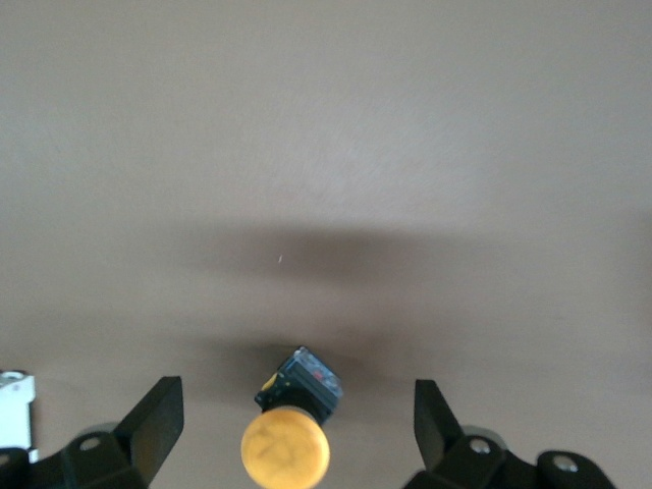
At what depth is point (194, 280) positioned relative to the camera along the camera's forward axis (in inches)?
9.73

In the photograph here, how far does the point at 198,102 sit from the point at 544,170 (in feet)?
0.686

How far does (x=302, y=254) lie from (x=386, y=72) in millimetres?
118

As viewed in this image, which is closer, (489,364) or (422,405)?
(422,405)

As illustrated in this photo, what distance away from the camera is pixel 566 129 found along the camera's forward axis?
0.740ft

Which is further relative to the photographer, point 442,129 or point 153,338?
point 153,338

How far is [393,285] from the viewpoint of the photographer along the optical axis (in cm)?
24.0

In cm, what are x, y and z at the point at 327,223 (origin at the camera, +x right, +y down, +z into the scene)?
(-0.1, -1.4, 23.9)

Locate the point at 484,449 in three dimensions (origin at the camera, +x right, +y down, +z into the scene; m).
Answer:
(0.041, 0.053, 0.102)

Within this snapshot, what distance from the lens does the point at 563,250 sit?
23.2 centimetres

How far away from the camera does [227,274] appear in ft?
0.806

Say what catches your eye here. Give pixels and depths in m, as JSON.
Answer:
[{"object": "yellow button", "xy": [286, 446], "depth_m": 0.165}]

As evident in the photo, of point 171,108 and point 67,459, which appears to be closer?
point 67,459

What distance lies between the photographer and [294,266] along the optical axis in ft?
0.796

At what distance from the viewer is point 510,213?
0.762 ft

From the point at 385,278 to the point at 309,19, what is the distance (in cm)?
15.9

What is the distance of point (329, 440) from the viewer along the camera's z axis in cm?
25.2

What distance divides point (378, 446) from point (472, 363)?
0.263 ft
